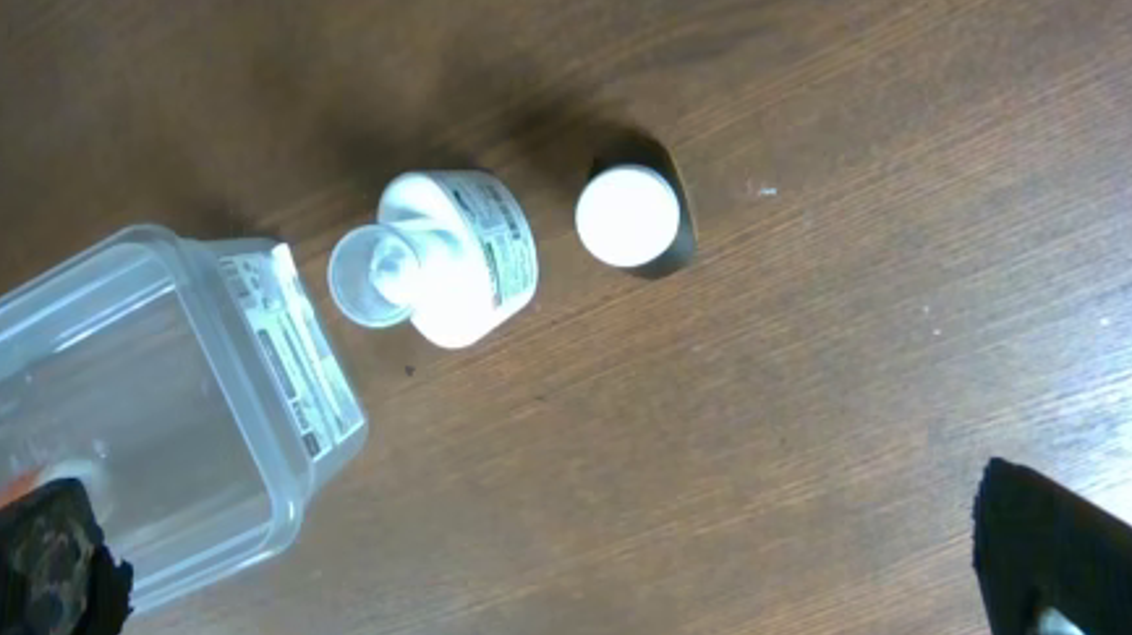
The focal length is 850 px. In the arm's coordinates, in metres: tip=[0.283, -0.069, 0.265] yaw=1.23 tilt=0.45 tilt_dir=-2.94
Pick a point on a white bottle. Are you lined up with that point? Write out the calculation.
White bottle: at (437, 267)
Spot straight below the gripper: (661, 272)
Gap right in the picture ≈ -0.064 m
Gap up in the picture ≈ 0.010 m
Picture right, in the arm's axes = (cos(yaw), sin(yaw)) = (cos(1.23), sin(1.23)) = (0.334, 0.942)
Picture up, in the arm's axes = (-sin(yaw), cos(yaw)) = (-0.942, 0.334)
Move = gap right · picture right + gap up · picture up = -0.064 · (0.334, 0.942) + 0.010 · (-0.942, 0.334) = (-0.031, -0.057) m
Goal = tip + move = (0.283, -0.069) + (-0.031, -0.057) = (0.252, -0.126) m
Length of the move = √((-0.031)² + (-0.057)²) = 0.065 m
Lined up (within 0.02 m)? 0.065 ≥ 0.02, so no
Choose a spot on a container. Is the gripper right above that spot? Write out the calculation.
Container: at (139, 377)
Spot straight below the gripper: (661, 272)
Gap right in the picture ≈ -0.260 m
Gap up in the picture ≈ -0.063 m
Picture right, in the arm's axes = (cos(yaw), sin(yaw)) = (cos(1.23), sin(1.23)) = (0.334, 0.942)
Picture up, in the arm's axes = (-sin(yaw), cos(yaw)) = (-0.942, 0.334)
Move = gap right · picture right + gap up · picture up = -0.260 · (0.334, 0.942) + (-0.063) · (-0.942, 0.334) = (-0.027, -0.266) m
Goal = tip + move = (0.283, -0.069) + (-0.027, -0.266) = (0.256, -0.335) m
Length of the move = √((-0.027)² + (-0.266)²) = 0.267 m
Lined up (within 0.02 m)? 0.267 ≥ 0.02, so no
